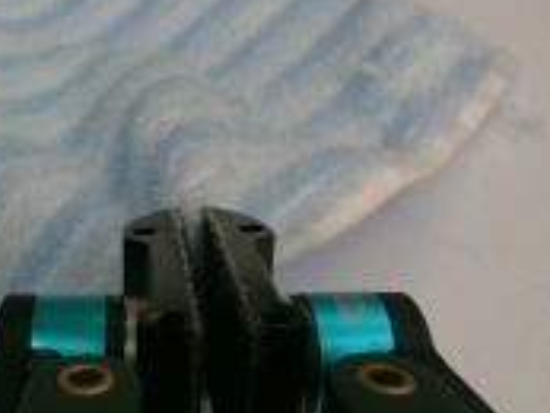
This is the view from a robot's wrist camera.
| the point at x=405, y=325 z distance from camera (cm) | 8.5 |
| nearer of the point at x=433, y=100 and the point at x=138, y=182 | point at x=138, y=182 |
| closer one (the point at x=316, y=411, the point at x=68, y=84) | point at x=316, y=411 |
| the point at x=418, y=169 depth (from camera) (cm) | 19.2 |
